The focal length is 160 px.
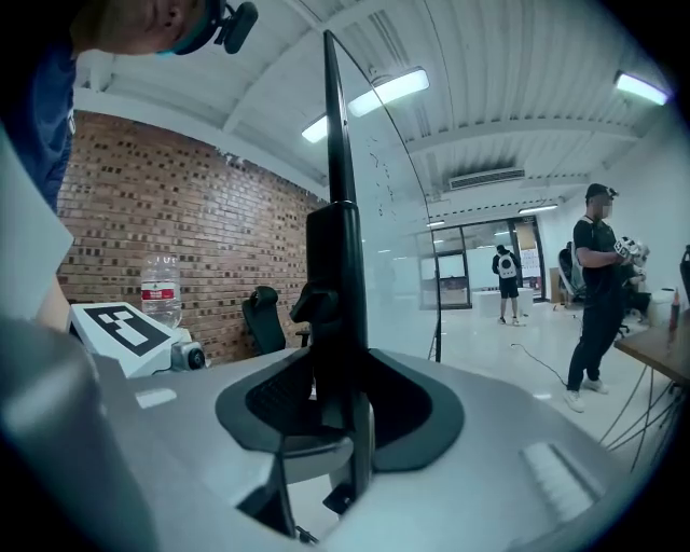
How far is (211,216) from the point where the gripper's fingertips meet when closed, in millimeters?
1448

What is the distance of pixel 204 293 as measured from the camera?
945 millimetres

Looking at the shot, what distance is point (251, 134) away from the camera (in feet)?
4.109

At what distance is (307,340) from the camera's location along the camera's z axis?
130.8cm

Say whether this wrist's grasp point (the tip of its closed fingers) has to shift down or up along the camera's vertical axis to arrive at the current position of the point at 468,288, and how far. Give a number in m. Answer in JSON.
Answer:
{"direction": "down", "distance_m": 0.350}

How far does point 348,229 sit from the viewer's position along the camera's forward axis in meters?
0.091

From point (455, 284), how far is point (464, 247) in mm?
958

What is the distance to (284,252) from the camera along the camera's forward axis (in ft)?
5.197

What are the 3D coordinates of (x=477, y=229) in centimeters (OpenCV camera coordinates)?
(332.5, -109.1, 334.7)

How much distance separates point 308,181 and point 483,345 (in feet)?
10.645

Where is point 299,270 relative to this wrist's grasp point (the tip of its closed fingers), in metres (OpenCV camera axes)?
(-0.490, -0.079, 1.617)

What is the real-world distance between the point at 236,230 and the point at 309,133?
3.316ft

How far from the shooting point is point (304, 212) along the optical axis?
1.855m

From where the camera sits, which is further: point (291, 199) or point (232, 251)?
point (291, 199)

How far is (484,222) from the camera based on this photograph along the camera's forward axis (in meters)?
3.227

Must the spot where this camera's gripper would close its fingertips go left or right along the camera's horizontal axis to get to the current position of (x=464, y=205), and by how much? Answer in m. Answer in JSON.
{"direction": "right", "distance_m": 2.769}

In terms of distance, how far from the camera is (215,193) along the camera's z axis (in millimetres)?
1022

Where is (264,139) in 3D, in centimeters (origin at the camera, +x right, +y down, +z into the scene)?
(-88.6, -147.0, 138.6)

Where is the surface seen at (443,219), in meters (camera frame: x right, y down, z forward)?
(2.578, -1.386, 3.745)

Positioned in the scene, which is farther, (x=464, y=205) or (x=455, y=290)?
(x=455, y=290)

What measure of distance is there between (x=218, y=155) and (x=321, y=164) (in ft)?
4.325

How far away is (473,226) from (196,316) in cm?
518.5

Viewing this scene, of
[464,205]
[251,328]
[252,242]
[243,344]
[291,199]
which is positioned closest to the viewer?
[251,328]

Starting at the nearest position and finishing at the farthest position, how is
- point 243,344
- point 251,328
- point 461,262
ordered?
point 251,328 < point 243,344 < point 461,262

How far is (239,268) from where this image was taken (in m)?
1.196

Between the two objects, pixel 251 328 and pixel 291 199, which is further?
pixel 291 199

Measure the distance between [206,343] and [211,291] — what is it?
38.2 cm
